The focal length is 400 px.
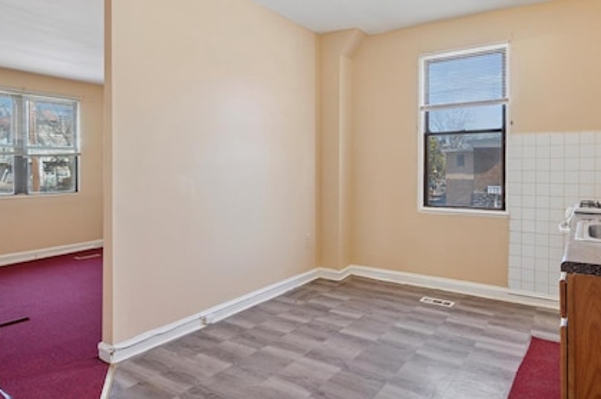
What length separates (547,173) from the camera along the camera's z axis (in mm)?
3398

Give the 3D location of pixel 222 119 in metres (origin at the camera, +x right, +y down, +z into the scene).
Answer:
(-0.65, -0.69, 3.50)

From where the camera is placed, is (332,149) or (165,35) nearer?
(165,35)

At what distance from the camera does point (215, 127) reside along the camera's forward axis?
135 inches

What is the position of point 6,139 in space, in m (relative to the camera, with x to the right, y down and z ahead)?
(-3.85, -0.83, 5.80)

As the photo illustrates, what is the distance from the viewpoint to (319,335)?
3.14 metres

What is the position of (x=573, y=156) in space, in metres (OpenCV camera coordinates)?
(2.40, -0.38, 3.26)

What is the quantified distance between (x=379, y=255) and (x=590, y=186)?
219 centimetres

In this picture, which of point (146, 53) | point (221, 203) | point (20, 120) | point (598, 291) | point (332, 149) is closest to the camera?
point (598, 291)

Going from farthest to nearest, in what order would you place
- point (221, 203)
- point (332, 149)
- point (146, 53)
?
1. point (332, 149)
2. point (221, 203)
3. point (146, 53)

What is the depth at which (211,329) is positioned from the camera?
3.36 metres

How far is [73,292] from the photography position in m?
4.57

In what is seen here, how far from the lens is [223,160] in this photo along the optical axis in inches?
139

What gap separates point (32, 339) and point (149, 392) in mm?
1449

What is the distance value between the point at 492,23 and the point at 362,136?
177 cm

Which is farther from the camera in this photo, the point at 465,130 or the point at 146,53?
the point at 465,130

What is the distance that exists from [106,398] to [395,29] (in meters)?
4.02

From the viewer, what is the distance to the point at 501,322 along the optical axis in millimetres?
3180

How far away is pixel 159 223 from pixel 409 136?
8.52ft

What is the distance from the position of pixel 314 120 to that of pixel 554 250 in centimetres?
276

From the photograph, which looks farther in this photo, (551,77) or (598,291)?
(551,77)

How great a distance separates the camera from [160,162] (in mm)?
3058

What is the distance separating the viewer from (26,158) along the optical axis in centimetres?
598
